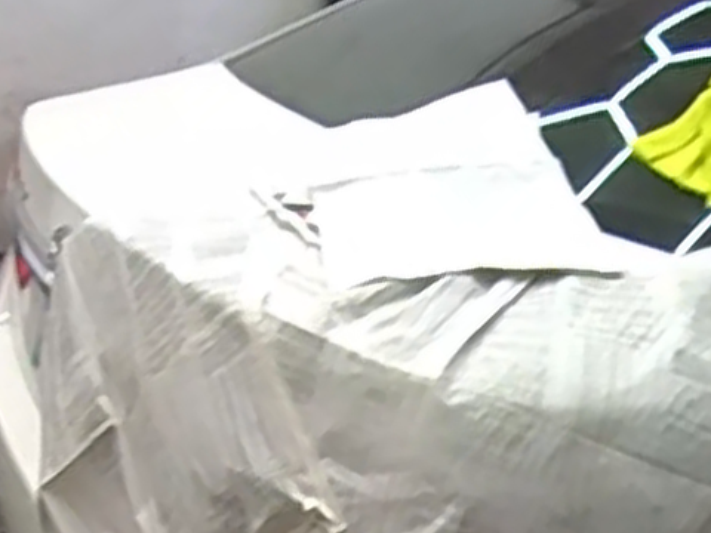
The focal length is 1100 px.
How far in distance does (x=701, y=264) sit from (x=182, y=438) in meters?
0.577

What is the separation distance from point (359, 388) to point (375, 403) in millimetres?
21

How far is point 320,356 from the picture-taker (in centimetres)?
105.4

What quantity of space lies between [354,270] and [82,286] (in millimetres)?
373

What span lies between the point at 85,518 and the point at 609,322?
70.6cm

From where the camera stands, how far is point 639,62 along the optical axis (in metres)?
2.434

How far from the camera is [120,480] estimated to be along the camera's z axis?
1.334m

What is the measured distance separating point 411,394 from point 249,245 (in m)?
0.325

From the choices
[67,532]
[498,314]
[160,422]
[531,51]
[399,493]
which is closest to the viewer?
[399,493]

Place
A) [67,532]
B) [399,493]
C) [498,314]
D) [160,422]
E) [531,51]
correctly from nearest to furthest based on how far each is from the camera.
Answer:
[399,493] < [498,314] < [160,422] < [67,532] < [531,51]

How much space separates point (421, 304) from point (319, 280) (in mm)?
132

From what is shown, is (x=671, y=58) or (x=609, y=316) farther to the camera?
(x=671, y=58)

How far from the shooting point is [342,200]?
51.01 inches

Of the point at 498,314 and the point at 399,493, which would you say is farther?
the point at 498,314

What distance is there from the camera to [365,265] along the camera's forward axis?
1.201 meters

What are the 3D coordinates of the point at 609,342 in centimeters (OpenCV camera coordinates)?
(24.2, 7.3, 106.5)

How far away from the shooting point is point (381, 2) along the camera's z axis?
7.603ft

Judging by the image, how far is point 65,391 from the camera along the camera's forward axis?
1368 mm

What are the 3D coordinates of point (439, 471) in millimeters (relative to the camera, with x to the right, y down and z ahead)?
(75, 184, 989)

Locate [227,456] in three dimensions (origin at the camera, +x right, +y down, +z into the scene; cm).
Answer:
(-13.1, 19.5, 111.9)

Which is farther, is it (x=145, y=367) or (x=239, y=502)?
(x=145, y=367)

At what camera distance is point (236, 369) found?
1.126m

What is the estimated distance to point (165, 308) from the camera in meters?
1.216
